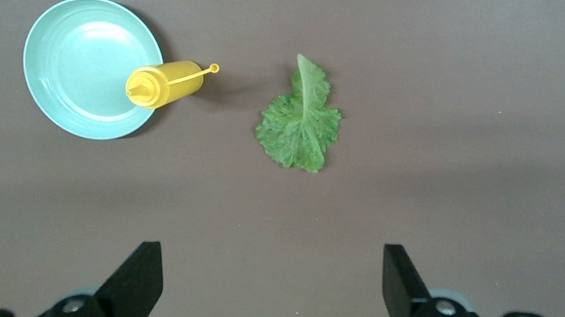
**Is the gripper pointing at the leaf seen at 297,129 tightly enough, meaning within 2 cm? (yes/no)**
Yes.

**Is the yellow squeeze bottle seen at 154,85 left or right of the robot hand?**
It's left for the yellow squeeze bottle seen at 154,85.

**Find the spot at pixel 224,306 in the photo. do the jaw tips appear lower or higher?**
In the photo, the jaw tips appear higher than the spot at pixel 224,306.

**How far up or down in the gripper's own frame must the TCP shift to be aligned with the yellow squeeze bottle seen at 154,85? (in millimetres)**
In the end effector's frame, the vertical correction needed to align with the yellow squeeze bottle seen at 154,85 is 64 mm up.

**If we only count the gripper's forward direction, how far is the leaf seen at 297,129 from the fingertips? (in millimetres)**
The leaf seen at 297,129: 387 mm.

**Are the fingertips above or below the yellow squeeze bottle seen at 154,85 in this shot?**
The fingertips appear below the yellow squeeze bottle seen at 154,85 in the shot.

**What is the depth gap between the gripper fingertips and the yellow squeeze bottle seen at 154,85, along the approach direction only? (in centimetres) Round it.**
The yellow squeeze bottle seen at 154,85: 25 cm.

